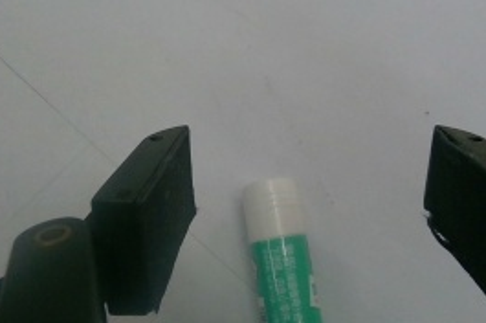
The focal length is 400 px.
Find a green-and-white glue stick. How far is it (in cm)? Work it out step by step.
Position in the image: (281, 278)
Edges: (256, 272), (310, 262)
Size in the image = √((310 - 256)² + (272 - 262)²) = 55 px
Real size ≈ 2.3 cm
Depth = focal length × real size / size in the image = 400 × 2.3 / 55 = 16.7 cm
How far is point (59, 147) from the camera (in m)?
0.207
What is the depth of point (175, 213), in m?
0.086
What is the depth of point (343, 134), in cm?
21.5
